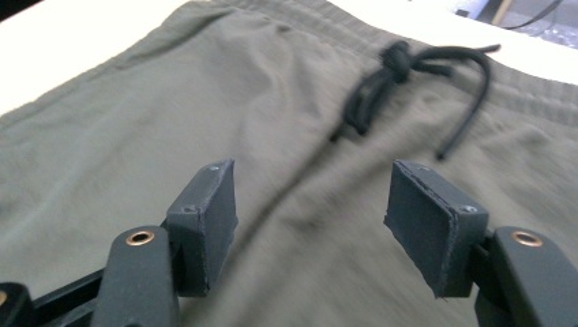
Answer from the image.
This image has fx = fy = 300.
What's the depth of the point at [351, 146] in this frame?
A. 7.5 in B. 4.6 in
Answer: A.
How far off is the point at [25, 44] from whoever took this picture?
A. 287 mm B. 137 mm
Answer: A.
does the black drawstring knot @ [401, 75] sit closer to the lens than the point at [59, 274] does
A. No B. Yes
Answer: A.
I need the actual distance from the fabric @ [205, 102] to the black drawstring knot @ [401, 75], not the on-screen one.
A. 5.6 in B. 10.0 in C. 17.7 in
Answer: A.
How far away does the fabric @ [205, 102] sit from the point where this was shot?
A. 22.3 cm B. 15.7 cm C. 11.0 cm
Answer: A.
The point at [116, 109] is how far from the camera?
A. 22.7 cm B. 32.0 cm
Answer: A.
